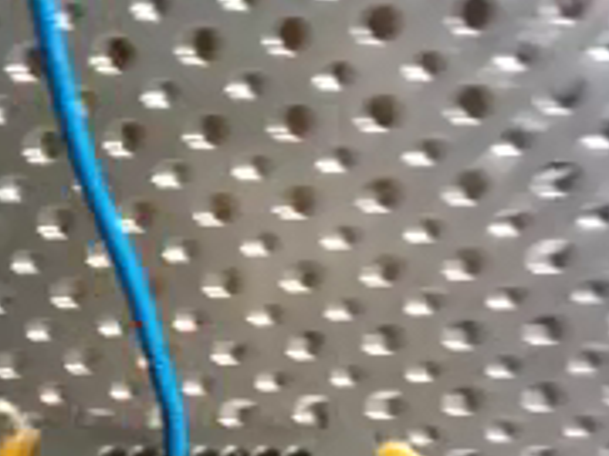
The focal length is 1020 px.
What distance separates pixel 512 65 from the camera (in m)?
0.241

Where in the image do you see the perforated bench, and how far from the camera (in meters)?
[573,228], 0.256 meters

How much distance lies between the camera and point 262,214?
25.3cm

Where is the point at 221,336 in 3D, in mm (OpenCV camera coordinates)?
(-22, 28, 266)

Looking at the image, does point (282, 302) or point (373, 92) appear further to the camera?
point (282, 302)

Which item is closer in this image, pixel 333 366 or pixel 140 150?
pixel 140 150

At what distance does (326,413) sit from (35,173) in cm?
10.1

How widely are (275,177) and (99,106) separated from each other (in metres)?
0.046

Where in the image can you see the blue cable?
(89,177)

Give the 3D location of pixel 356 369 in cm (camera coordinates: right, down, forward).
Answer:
(1.4, 3.8, 27.2)

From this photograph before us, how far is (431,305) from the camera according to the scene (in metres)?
0.265

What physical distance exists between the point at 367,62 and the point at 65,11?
0.230 ft

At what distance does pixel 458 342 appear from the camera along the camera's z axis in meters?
0.270

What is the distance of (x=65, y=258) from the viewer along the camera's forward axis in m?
0.257

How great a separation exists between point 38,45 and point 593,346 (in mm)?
157

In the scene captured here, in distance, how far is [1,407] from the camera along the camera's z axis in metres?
0.274

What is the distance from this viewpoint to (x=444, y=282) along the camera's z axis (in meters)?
0.261

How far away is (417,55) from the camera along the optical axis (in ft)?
0.790
